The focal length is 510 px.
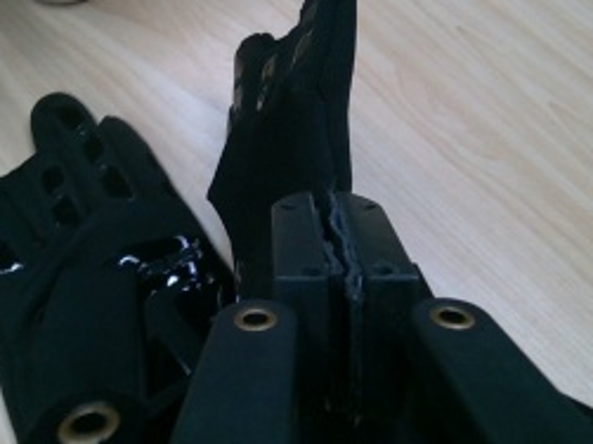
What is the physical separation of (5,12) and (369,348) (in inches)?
11.96

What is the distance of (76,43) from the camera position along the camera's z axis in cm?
28.0

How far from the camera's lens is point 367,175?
26.8 centimetres

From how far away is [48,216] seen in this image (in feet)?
0.71

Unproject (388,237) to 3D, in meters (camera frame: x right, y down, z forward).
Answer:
(0.016, 0.003, 0.093)

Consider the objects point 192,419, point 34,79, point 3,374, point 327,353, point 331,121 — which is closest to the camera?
point 192,419

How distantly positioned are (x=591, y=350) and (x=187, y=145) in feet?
0.71

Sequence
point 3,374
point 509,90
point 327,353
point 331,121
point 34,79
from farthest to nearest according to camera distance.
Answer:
point 509,90
point 34,79
point 3,374
point 331,121
point 327,353

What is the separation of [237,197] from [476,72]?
8.41 inches

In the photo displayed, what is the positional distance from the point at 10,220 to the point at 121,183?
48mm

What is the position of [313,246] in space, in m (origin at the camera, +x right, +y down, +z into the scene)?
(0.003, 0.004, 0.090)

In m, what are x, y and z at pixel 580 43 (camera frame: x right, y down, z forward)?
(0.190, -0.120, 0.344)

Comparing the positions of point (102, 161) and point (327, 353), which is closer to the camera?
point (327, 353)

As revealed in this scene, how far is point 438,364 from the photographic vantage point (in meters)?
0.07

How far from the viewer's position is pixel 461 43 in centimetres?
32.6

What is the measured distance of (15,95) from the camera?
0.26 metres

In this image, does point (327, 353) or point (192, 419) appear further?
point (327, 353)

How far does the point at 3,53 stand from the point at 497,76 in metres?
0.29

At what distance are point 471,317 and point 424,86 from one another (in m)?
0.25

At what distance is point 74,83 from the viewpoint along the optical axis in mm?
267

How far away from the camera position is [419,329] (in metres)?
0.07

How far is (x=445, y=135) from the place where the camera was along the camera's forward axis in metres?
0.29

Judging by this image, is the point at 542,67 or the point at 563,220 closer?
the point at 563,220
